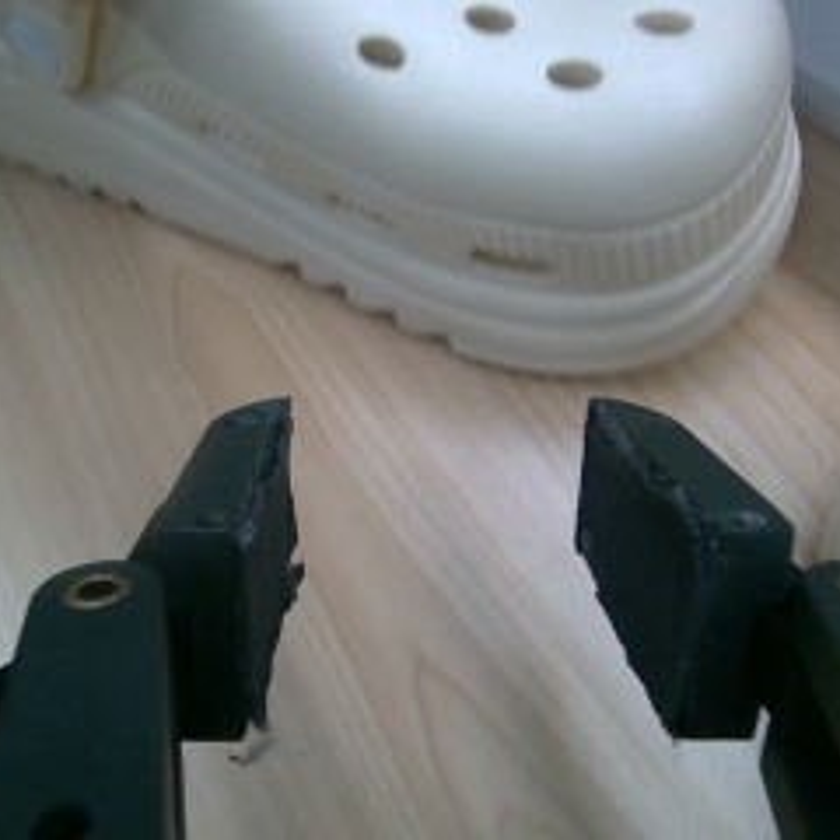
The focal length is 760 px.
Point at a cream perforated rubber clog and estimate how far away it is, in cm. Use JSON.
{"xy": [509, 166], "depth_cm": 13.6}
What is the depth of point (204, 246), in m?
0.22
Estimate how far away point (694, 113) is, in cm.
13.1
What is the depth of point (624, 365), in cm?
17.1
